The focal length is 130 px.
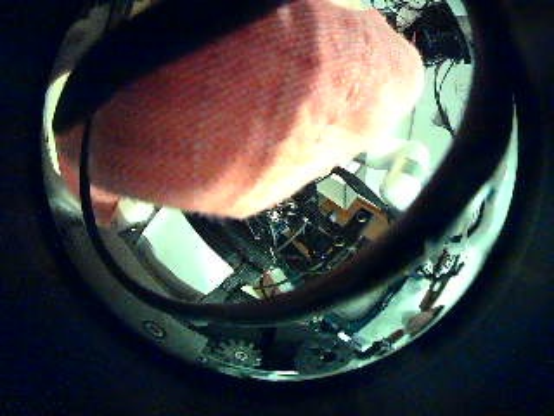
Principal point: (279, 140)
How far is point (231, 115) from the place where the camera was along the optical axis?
41 mm

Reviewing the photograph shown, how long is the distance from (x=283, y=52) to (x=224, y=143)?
0.036m

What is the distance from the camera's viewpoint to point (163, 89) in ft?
0.101

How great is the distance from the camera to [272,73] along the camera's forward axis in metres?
0.039

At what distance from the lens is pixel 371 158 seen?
0.311 meters

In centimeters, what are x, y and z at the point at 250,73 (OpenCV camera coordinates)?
(-0.9, -2.0, 3.7)

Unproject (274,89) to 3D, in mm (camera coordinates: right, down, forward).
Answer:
(-2, -17, 42)

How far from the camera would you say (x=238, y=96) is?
0.128 feet

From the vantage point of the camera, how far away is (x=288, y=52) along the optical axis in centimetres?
3.7

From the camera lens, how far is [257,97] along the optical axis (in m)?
0.041

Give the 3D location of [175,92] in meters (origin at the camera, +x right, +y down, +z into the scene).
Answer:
(-0.032, -0.015, 0.032)

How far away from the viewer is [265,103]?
43mm

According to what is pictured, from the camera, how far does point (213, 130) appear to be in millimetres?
40

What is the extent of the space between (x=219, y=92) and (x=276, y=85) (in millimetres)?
18
